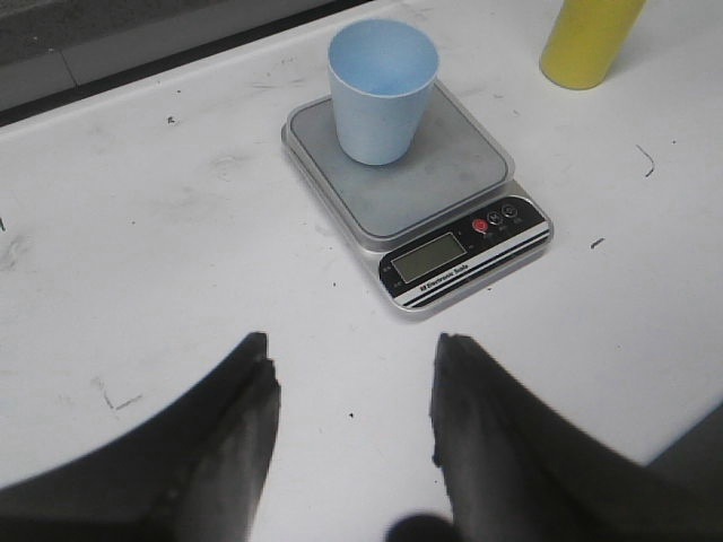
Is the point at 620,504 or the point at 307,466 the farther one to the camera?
the point at 307,466

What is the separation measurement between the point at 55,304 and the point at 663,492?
0.410 meters

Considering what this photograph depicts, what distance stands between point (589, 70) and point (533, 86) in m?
0.050

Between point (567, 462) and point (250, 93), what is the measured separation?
48.7 centimetres

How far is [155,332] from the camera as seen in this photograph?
38.5cm

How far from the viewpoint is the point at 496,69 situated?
1.799ft

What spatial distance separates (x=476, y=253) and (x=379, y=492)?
177 millimetres

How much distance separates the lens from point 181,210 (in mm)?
439

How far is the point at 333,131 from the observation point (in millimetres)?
440

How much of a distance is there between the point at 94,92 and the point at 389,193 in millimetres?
291

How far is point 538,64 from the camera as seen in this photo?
1.820 feet

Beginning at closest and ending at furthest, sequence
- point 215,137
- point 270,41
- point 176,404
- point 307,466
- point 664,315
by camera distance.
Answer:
point 176,404, point 307,466, point 664,315, point 215,137, point 270,41

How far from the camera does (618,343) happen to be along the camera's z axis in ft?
1.314

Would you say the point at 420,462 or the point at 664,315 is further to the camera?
the point at 664,315

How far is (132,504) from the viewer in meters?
0.062

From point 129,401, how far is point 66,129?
9.95 inches

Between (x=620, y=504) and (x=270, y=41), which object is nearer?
(x=620, y=504)

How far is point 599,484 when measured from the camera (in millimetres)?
68

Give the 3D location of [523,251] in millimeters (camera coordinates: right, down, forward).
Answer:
(120, 4, 415)

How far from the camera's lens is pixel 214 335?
38.6cm

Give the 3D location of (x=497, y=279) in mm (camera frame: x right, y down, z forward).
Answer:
(103, 26, 422)

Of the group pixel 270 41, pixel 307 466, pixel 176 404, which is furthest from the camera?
pixel 270 41

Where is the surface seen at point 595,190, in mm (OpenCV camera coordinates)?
(199, -47, 475)
